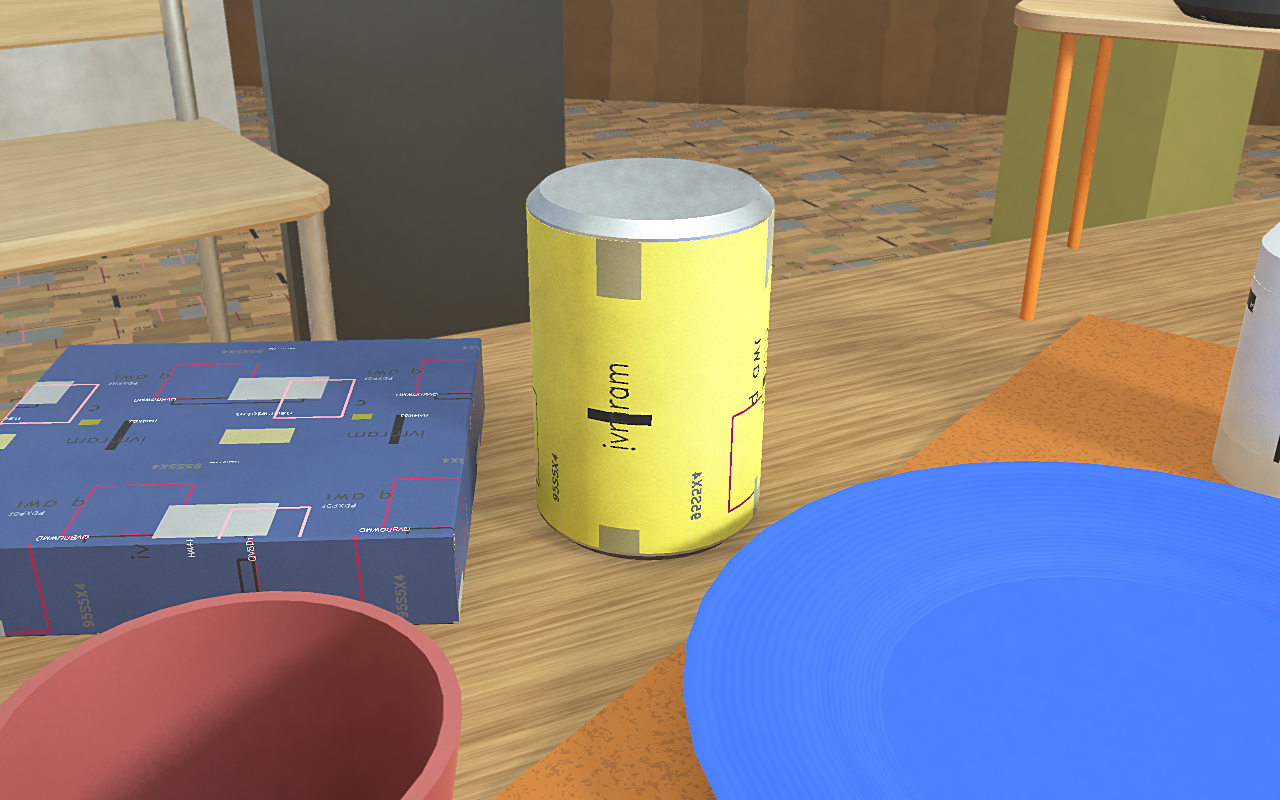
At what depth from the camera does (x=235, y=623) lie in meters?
0.233

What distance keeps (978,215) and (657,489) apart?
2.569 metres

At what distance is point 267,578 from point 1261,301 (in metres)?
0.323

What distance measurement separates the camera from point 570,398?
372 millimetres

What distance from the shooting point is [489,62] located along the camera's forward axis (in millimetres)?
1755

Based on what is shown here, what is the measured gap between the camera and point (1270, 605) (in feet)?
1.173

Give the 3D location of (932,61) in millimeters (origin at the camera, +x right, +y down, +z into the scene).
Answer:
(848, -981, 3641)

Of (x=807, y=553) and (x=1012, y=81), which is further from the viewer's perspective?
(x=1012, y=81)

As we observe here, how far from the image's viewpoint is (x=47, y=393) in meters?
0.427

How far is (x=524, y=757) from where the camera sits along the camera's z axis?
31.1cm

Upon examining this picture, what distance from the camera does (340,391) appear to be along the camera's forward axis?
430mm

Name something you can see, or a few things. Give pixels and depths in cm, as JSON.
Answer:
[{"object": "can", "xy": [649, 352], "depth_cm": 35.6}]

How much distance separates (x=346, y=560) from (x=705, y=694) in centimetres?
11.0

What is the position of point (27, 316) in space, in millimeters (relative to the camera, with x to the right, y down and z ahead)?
(-1085, -148, 2224)

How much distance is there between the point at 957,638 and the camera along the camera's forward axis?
1.133 feet

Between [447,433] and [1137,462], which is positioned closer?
[447,433]

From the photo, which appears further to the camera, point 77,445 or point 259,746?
point 77,445

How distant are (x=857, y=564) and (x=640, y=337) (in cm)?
9.2
